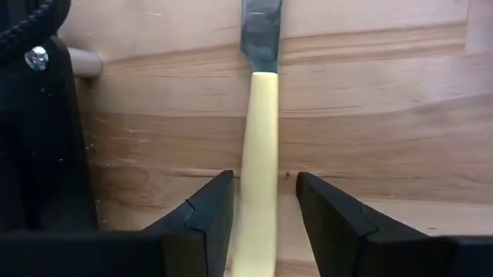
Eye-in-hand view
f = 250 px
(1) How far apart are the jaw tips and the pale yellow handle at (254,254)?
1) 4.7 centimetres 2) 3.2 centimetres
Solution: 2) 3.2 centimetres
